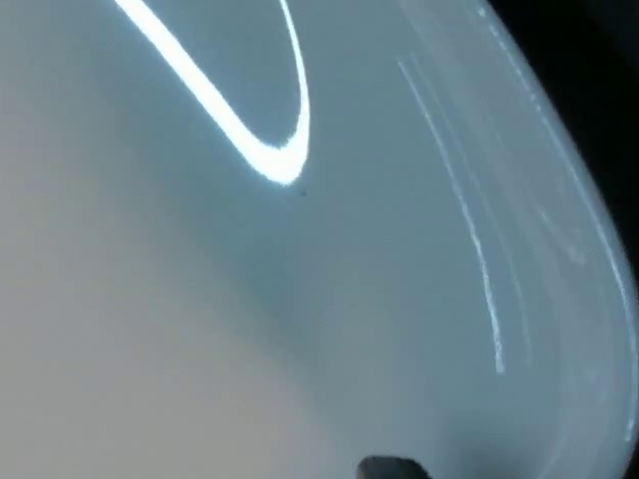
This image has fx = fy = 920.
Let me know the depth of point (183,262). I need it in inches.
6.9 in.
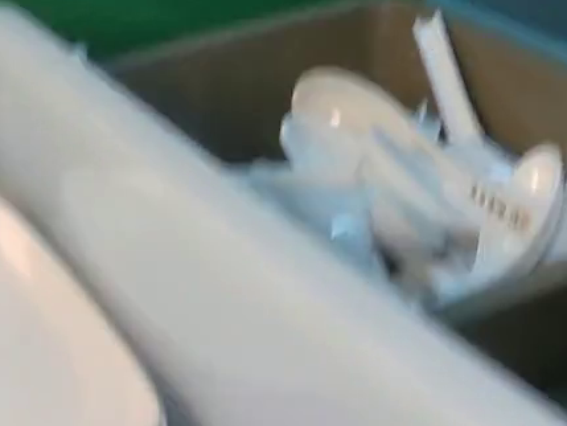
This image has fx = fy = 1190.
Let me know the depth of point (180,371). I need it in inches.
17.2 in.
